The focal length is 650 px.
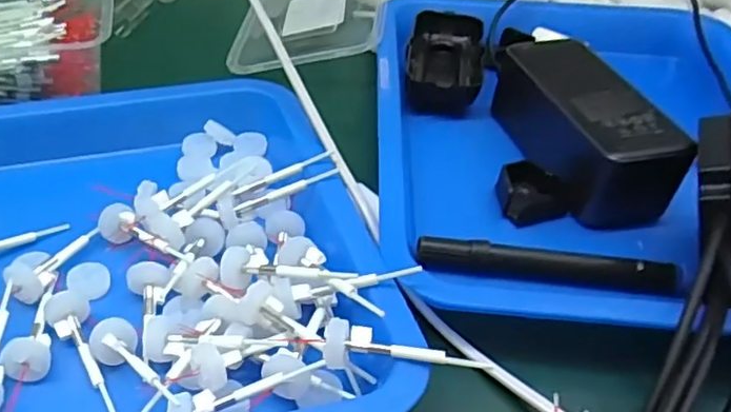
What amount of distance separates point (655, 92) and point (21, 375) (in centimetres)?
48.7

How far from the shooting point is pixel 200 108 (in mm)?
422

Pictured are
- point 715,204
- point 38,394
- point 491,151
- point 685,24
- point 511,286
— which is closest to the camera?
point 38,394

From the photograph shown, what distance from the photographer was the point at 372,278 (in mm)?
291

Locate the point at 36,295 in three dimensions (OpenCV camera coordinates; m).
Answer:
(-0.160, 0.043, 0.294)

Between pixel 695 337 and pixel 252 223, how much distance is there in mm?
205

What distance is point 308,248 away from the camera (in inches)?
12.23

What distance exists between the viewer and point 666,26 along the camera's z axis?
547 mm

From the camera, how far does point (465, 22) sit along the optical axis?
531mm

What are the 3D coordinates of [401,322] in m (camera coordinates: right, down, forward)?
(0.015, 0.051, 0.284)

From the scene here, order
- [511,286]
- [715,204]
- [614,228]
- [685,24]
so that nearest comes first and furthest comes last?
[715,204] → [511,286] → [614,228] → [685,24]

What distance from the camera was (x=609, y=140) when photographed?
0.372 m

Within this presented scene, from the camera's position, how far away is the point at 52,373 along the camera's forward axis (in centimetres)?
26.4

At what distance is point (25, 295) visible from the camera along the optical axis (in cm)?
29.2

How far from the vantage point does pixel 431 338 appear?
12.52 inches

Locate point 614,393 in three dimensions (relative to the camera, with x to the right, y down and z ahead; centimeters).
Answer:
(11.4, 8.8, 31.5)

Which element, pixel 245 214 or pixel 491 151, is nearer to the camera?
pixel 245 214

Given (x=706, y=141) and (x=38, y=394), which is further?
(x=706, y=141)

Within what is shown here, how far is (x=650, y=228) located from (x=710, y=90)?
0.180 meters

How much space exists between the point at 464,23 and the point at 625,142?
201mm

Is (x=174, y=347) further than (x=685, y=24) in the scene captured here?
No

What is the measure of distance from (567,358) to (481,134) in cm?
18.0

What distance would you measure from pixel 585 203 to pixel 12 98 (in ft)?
1.168
